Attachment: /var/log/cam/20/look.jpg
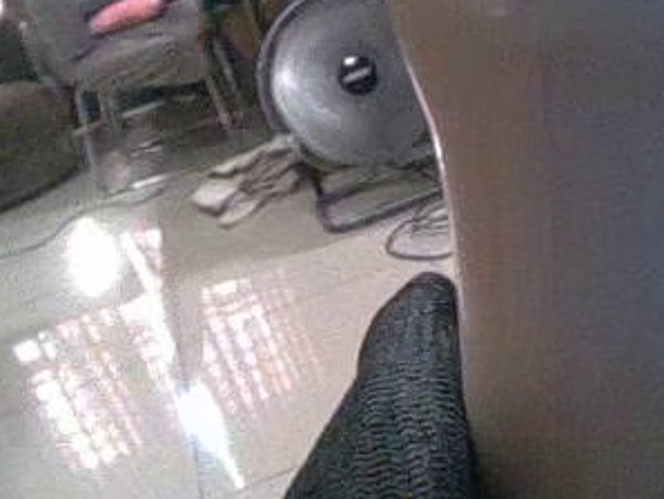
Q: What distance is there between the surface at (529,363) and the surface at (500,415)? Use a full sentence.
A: The 3D distance between the surface at (529,363) and the surface at (500,415) comes to 0.5 cm.
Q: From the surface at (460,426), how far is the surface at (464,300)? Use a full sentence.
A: The segment joining the surface at (460,426) and the surface at (464,300) has a length of 0.9 cm.
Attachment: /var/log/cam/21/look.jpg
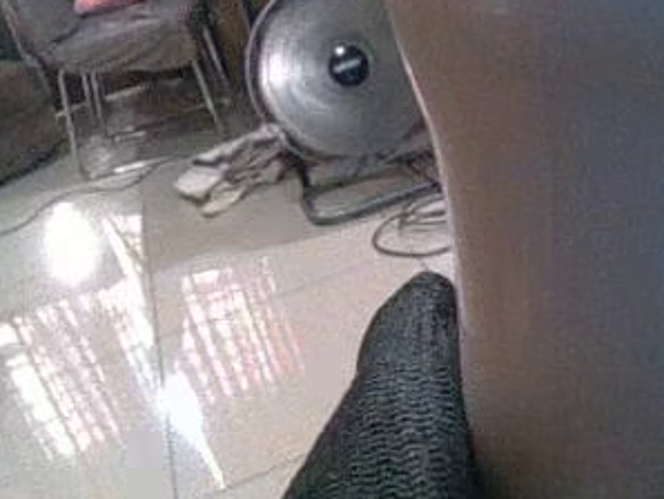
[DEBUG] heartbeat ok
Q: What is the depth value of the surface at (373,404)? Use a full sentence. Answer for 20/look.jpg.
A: The camera is separated from the surface at (373,404) by 6.7 cm.
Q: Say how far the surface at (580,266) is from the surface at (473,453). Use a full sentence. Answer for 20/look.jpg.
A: As the crow flies, the surface at (580,266) to the surface at (473,453) is 1.7 cm.
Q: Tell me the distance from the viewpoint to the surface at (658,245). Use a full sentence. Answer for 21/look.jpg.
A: The picture puts the surface at (658,245) at a depth of 5.5 cm.
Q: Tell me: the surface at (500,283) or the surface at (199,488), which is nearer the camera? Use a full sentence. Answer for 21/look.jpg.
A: The surface at (500,283) and the surface at (199,488) differ in depth, and the closer of them is the surface at (500,283).
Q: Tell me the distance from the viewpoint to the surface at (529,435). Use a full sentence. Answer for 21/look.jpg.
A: Seen from the camera, the surface at (529,435) lies at a depth of 6.3 cm.
